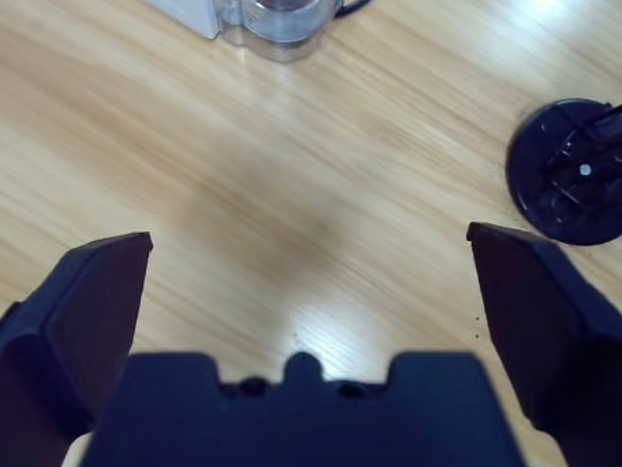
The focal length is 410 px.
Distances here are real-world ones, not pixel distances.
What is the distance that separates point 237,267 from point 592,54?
1.056ft

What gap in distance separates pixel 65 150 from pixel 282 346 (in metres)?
0.21

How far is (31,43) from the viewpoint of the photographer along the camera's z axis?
298 millimetres

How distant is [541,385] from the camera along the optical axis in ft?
0.27

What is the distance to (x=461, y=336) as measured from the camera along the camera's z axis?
297mm

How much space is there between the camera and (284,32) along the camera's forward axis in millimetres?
280

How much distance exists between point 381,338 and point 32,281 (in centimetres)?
24.7

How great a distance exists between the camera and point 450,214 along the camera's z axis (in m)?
0.31

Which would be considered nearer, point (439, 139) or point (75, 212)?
point (75, 212)

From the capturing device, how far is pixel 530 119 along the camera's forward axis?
0.32 meters

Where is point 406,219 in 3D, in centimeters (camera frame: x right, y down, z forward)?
(7.0, -1.0, 30.4)

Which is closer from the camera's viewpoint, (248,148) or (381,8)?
(248,148)

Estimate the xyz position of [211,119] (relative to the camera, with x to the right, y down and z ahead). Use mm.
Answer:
(-72, -83, 302)

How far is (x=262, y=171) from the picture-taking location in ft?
0.98

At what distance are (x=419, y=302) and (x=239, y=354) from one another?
0.14 metres

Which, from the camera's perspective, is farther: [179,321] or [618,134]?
[618,134]

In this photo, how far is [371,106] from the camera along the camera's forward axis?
12.30 inches

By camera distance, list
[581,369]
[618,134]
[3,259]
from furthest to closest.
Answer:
[618,134], [3,259], [581,369]

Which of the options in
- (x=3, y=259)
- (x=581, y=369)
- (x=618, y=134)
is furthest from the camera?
(x=618, y=134)

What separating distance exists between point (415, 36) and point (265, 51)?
0.12 metres

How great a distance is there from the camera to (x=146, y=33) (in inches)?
12.03

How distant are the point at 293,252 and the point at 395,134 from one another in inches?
4.60

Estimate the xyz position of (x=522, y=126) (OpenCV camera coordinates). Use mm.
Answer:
(160, -81, 319)
